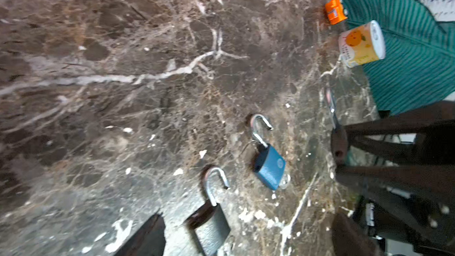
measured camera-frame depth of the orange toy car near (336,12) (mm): 431
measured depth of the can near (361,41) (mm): 433
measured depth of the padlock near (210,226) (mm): 194
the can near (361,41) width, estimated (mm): 90
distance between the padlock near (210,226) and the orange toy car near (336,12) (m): 0.410
